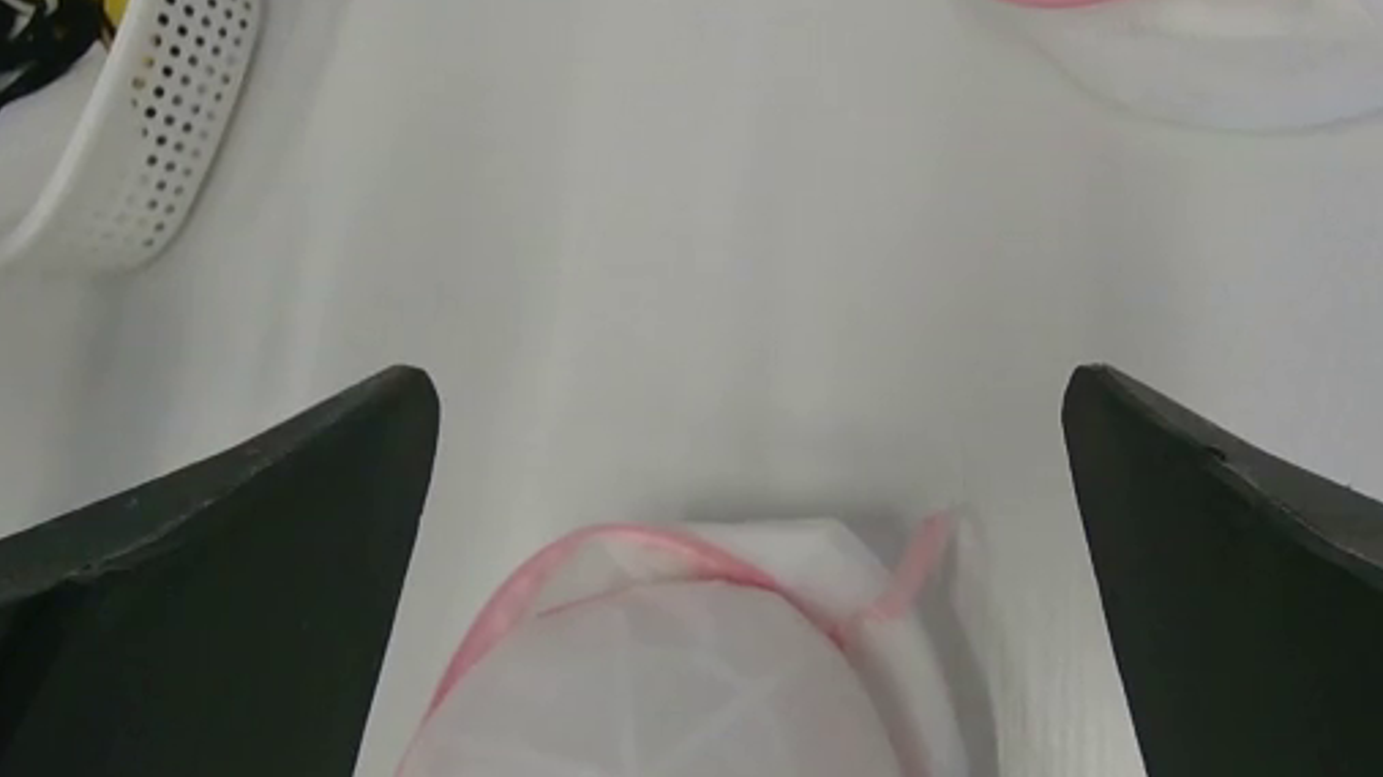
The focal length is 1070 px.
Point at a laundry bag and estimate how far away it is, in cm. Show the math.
Pixel: (699, 707)
Edge pixels: (432, 706), (947, 706)
Apparent span = 947 - 432 = 515 px
Actual span ≈ 16.2 cm
Distance = focal length * actual span / apparent span = 1070 * 16.2 / 515 = 33.7 cm
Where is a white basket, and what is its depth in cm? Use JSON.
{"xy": [115, 197], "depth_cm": 54.2}
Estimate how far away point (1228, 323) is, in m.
0.34
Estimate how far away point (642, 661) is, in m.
0.33
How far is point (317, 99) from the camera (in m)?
0.57
